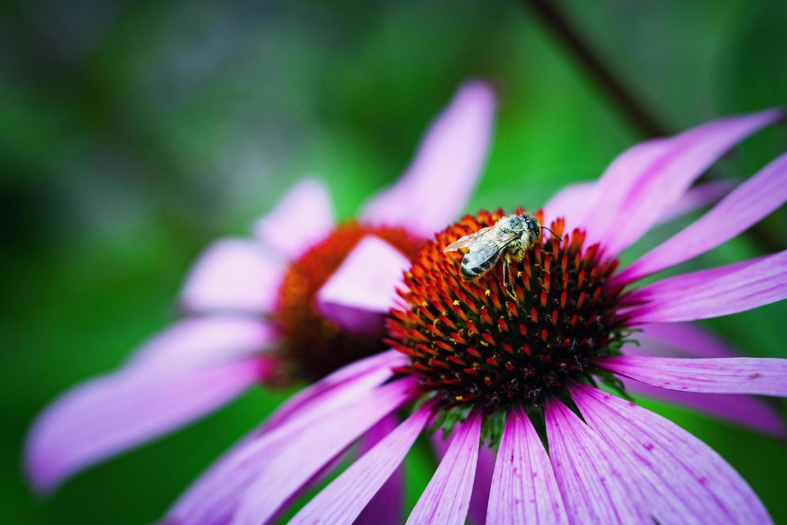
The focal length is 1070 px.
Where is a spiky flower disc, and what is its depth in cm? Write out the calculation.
Position in the image: (502, 325)
Opposite edges: (388, 342), (617, 297)
Span in pixels = √((617 - 388)² + (342 - 297)²) = 233 px
Physical span ≈ 2.8 cm
Depth = focal length · physical span / span in pixels = 1070 · 2.8 / 233 = 12.9 cm
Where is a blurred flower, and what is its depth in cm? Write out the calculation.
Position in the image: (267, 305)
Opposite edges: (31, 481), (491, 132)
Span in pixels = √((491 - 31)² + (481 - 132)²) = 577 px
Physical span ≈ 9.5 cm
Depth = focal length · physical span / span in pixels = 1070 · 9.5 / 577 = 17.6 cm
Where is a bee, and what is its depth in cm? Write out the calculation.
Position in the image: (498, 246)
Opposite edges: (460, 268), (540, 224)
Span in pixels = √((540 - 460)² + (268 - 224)²) = 91 px
Physical span ≈ 1.1 cm
Depth = focal length · physical span / span in pixels = 1070 · 1.1 / 91 = 12.9 cm
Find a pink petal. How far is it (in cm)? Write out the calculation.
Position in the image: (124, 415)
Opposite edges: (25, 454), (261, 364)
Span in pixels = √((261 - 25)² + (454 - 364)²) = 253 px
Physical span ≈ 3.8 cm
Depth = focal length · physical span / span in pixels = 1070 · 3.8 / 253 = 16.1 cm
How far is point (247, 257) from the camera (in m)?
0.20
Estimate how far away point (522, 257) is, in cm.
12.9
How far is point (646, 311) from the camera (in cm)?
12.7
